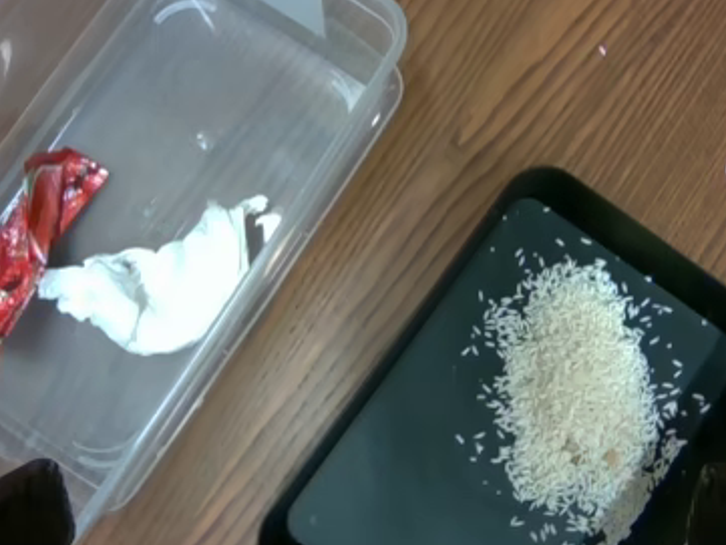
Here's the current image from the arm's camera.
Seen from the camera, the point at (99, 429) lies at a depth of 39.3 cm.
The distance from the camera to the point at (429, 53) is 41.1 cm.
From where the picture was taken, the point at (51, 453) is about 39.3 cm away.
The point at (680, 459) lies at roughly 38.1 cm from the camera.
